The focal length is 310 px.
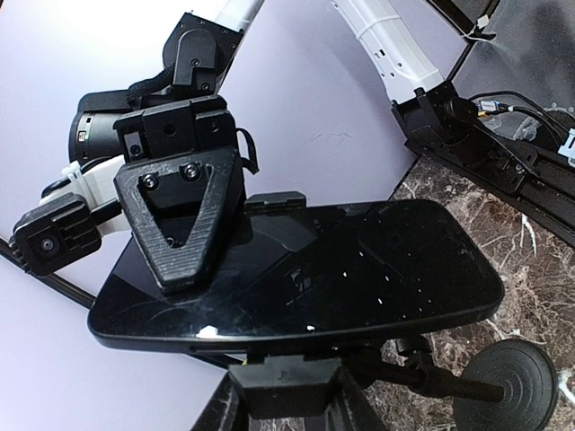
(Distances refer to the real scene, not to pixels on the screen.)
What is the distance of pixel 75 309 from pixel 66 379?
21.0 centimetres

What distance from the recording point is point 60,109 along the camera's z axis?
507mm

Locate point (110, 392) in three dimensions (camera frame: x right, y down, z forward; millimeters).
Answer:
(-377, 392, 538)

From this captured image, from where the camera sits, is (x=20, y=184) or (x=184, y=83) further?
(x=20, y=184)

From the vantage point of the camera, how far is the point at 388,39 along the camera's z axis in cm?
30.1

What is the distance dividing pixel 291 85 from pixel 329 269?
50.1cm

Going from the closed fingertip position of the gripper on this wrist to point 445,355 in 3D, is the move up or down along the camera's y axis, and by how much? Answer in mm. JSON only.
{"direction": "down", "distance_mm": 106}

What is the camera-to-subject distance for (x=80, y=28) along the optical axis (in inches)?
17.27

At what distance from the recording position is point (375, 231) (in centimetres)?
11.5

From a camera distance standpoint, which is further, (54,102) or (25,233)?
(54,102)

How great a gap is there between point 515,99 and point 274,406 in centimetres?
49.2

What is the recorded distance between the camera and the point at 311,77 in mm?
525

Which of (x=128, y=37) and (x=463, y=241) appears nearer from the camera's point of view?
(x=463, y=241)

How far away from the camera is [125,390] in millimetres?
566

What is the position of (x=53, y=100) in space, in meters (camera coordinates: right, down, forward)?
(-0.477, -0.246, 0.495)

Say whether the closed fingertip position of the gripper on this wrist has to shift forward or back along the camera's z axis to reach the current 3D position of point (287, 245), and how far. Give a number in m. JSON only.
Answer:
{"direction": "forward", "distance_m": 0.022}

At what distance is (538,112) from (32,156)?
0.945 meters

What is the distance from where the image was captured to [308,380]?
0.071 meters

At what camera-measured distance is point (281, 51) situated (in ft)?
1.645

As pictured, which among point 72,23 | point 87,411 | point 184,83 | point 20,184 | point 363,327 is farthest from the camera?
point 20,184

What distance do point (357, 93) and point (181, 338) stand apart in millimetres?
561

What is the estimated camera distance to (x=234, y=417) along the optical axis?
0.213ft

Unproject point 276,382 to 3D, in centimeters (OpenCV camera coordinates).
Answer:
(-0.1, 4.2, 7.0)

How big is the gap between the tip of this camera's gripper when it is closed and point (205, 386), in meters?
0.751

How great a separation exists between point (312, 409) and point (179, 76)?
22.6 centimetres

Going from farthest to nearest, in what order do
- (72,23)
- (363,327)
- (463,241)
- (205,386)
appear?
(205,386), (72,23), (463,241), (363,327)

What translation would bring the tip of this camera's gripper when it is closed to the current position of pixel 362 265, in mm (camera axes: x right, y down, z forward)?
(25, -38, 8)
